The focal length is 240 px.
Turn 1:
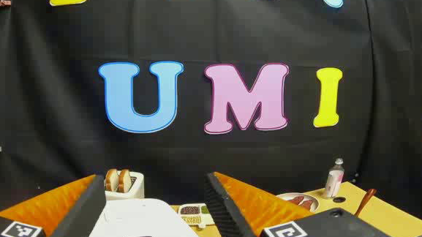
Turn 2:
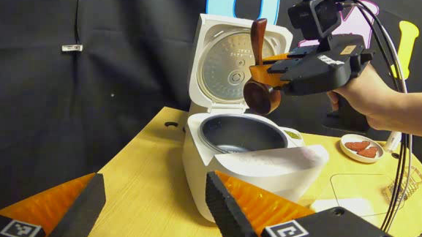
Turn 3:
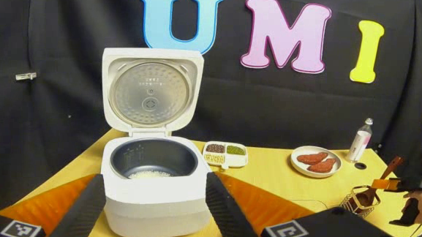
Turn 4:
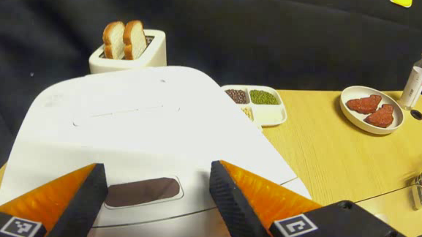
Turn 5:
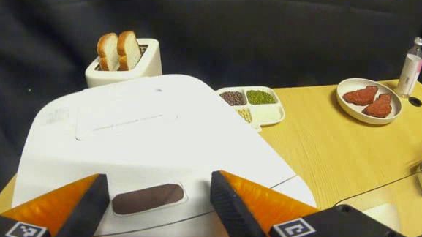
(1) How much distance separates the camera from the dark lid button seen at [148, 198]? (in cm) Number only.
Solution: 16.7
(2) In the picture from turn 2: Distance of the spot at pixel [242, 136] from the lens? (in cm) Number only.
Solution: 62.0
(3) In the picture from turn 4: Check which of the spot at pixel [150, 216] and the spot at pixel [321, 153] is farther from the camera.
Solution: spot at pixel [321, 153]
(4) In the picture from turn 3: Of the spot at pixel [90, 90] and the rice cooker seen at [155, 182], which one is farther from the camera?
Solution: spot at pixel [90, 90]
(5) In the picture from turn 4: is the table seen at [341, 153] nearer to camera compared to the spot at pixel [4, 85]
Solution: Yes
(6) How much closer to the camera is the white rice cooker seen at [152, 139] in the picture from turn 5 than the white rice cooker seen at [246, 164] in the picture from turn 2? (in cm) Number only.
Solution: 14.4
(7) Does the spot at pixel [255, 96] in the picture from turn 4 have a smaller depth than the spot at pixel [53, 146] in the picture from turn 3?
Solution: Yes
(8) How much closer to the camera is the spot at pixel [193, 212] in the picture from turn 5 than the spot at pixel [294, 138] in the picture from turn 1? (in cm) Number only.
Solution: 79.2
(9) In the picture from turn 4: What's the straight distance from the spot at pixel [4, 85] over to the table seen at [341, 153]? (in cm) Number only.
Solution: 101.7
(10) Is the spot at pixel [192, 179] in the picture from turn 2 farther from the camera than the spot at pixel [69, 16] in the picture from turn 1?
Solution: No
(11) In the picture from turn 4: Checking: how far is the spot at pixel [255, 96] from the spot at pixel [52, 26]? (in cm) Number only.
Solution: 63.4
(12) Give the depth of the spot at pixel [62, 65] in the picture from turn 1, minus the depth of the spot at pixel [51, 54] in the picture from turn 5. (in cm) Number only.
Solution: 18.9
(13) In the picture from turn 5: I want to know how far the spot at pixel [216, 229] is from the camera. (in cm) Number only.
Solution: 14.9
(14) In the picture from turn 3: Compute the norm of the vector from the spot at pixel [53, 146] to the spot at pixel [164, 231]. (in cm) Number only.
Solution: 86.4
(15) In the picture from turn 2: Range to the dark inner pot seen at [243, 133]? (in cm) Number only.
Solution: 61.7
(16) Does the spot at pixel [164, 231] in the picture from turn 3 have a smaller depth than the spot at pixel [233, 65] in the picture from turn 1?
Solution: Yes
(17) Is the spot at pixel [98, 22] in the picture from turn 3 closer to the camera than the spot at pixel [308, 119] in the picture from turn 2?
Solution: Yes
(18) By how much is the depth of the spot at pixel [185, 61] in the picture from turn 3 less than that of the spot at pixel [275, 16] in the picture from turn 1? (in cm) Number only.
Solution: 37.2
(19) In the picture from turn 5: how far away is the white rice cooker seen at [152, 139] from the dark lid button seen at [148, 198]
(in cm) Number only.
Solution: 7.4
